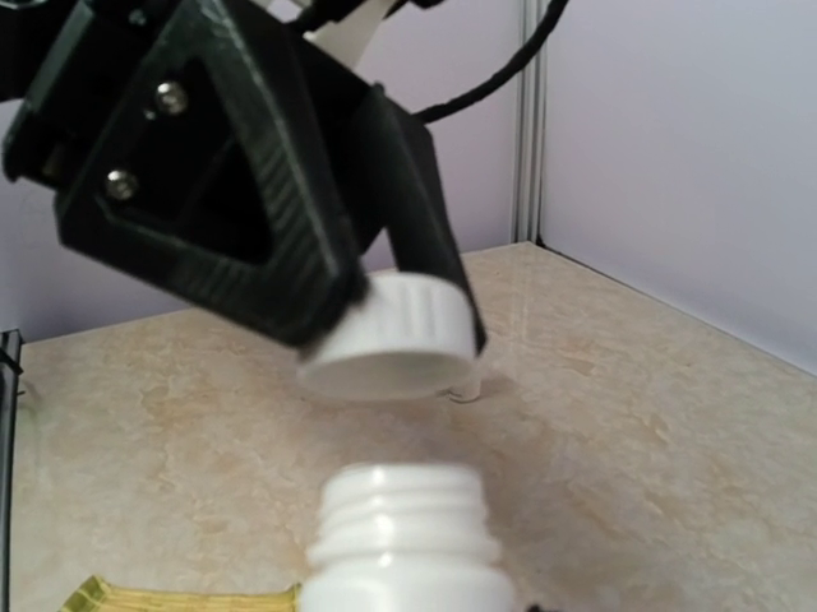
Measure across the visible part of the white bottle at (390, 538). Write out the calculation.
Actual span: about 2.5 cm
Opposite edges: (319, 538), (490, 538)
Span in pixels = 490 - 319 = 171 px
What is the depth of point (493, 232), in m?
1.01
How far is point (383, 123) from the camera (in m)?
0.16
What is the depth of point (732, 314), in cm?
70.7
